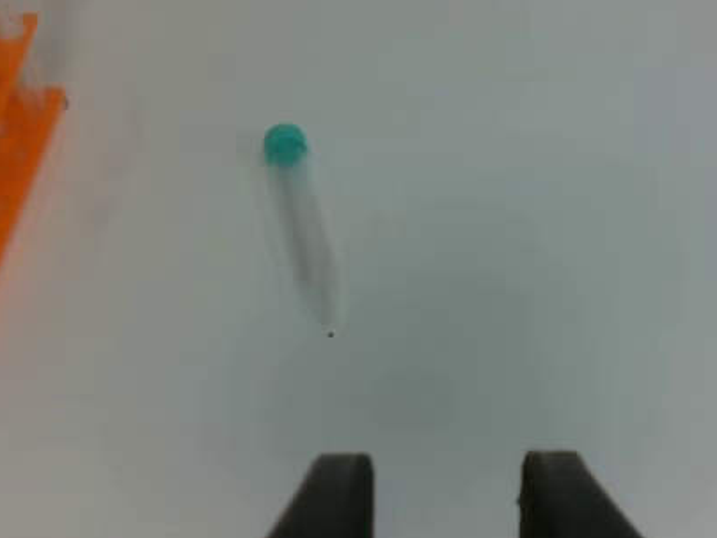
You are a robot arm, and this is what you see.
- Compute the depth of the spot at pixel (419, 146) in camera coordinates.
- 55.2 cm
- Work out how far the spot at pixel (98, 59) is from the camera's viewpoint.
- 60.9 cm
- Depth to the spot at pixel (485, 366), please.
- 45.9 cm
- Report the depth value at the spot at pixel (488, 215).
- 51.7 cm
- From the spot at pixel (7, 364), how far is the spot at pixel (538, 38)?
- 33.2 cm
